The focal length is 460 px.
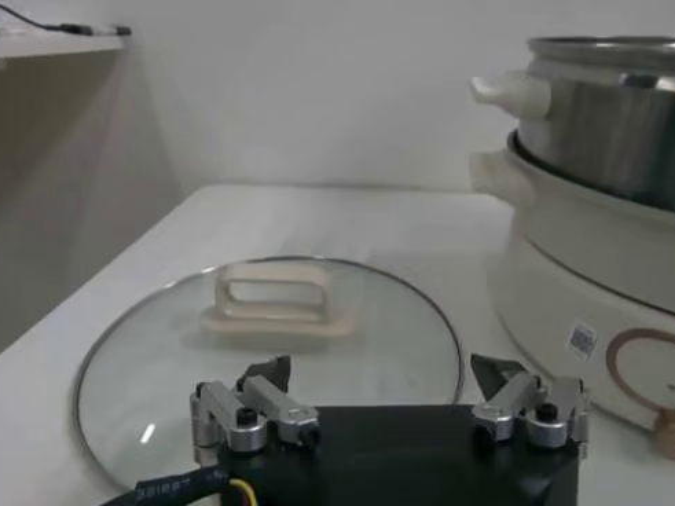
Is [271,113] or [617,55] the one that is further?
[271,113]

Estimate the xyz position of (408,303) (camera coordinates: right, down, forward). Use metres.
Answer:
(0.066, 0.046, 0.415)

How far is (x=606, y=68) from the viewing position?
0.232 m

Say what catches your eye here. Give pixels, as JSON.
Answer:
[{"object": "glass lid", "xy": [266, 337]}]

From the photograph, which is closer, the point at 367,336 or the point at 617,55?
the point at 617,55

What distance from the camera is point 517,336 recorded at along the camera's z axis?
1.126ft

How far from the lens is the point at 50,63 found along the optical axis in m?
0.651

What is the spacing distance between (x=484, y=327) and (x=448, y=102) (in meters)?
0.364

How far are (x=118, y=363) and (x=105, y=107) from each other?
0.477 m

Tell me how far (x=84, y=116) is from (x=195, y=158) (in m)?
0.170

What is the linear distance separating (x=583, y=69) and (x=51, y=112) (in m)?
0.719

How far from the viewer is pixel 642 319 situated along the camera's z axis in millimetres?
248

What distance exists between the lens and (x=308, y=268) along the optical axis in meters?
0.337

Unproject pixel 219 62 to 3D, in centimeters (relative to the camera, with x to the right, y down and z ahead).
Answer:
(-16.3, -26.4, 63.8)

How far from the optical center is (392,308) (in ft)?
1.332

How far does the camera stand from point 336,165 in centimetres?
68.7

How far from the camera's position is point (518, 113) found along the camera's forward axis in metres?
0.288

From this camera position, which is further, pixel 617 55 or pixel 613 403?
pixel 613 403
